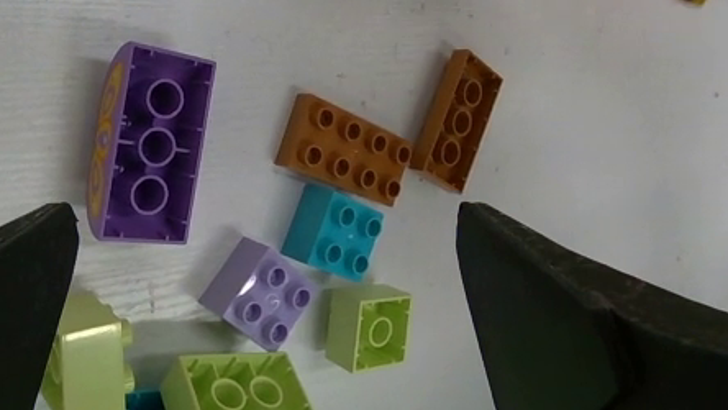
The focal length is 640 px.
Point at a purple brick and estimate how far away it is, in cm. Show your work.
Location: (148, 138)
Endpoints: (133, 240), (163, 50)
Apparent span = sqrt((163 - 133)**2 + (240 - 50)**2) = 192 px
Physical span ~ 6.3 cm
Distance = focal length * physical span / apparent span = 640 * 6.3 / 192 = 21.0 cm
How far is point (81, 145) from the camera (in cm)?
21.8
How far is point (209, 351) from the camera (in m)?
0.25
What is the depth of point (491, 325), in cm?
12.6
